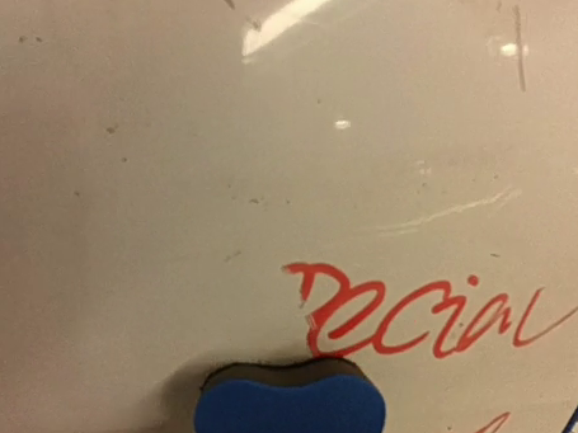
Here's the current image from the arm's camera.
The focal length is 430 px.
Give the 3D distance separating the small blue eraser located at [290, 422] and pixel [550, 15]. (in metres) 0.099 metres
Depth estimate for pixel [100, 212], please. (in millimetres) 70 millimetres
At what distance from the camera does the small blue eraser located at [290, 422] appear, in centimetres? 7.6 centimetres
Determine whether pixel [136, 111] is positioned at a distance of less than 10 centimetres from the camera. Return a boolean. true
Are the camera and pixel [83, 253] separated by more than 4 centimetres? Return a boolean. true
